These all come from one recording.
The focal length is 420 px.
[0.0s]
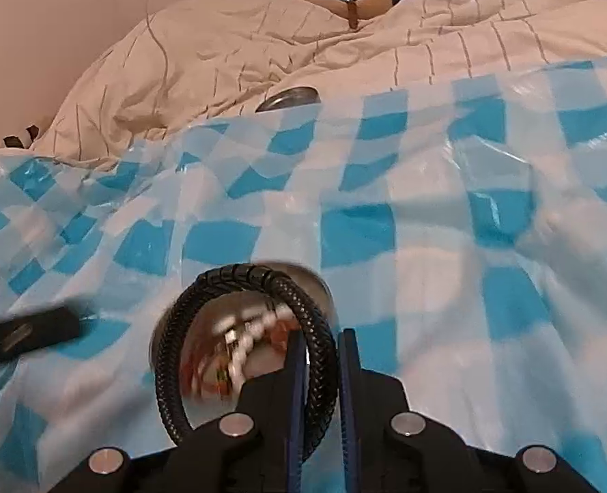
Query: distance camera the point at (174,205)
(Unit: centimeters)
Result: 38.6
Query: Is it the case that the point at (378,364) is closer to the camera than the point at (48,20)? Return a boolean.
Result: True
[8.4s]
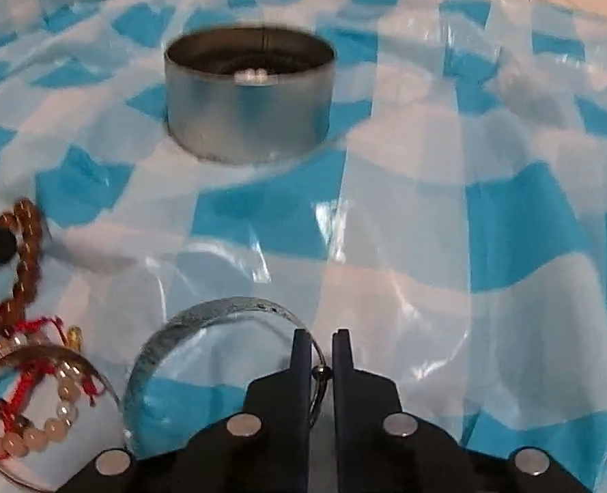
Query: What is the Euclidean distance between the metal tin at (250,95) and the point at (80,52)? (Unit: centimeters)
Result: 21.8
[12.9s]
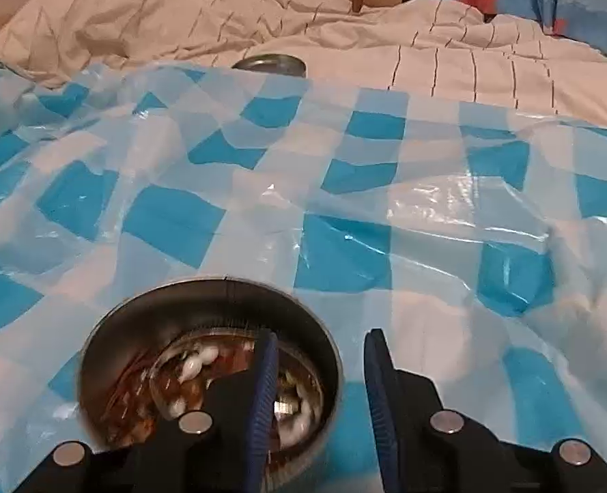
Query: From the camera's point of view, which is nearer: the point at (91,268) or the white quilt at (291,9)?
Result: point at (91,268)
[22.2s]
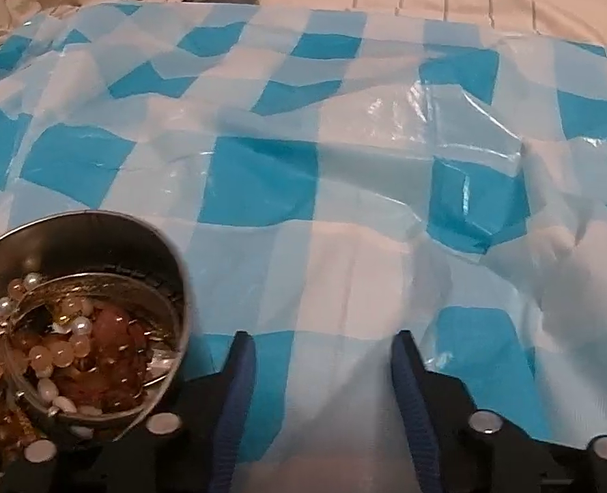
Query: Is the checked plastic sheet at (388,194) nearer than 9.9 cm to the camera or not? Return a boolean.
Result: False
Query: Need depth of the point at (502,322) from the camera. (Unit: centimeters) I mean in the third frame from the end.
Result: 13.3
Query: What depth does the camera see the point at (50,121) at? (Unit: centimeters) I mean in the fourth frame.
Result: 22.1
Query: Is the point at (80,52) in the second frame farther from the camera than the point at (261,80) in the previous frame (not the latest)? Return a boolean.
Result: False
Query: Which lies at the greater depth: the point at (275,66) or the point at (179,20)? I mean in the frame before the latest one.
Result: point at (179,20)
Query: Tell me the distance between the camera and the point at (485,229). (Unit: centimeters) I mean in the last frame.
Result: 18.0
